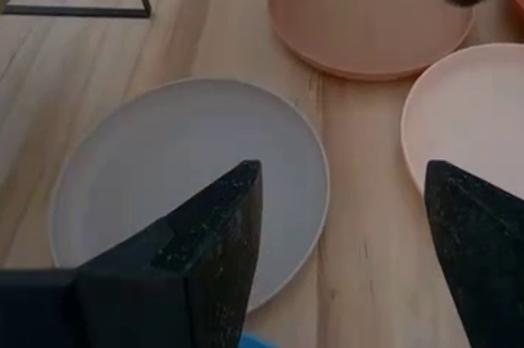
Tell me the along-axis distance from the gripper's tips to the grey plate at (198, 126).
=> Estimated 23.7 centimeters.
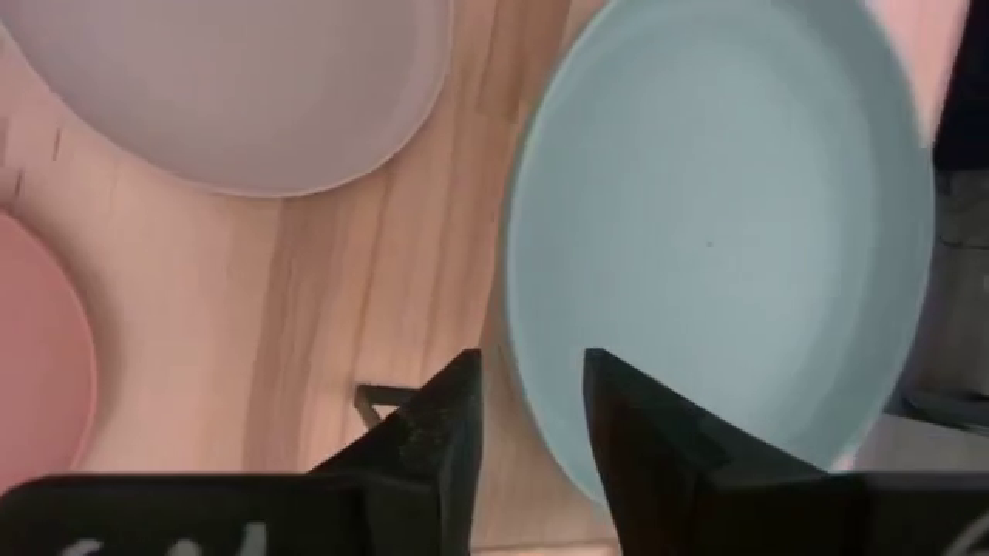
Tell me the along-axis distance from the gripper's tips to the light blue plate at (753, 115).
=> Estimated 9.1 centimeters.
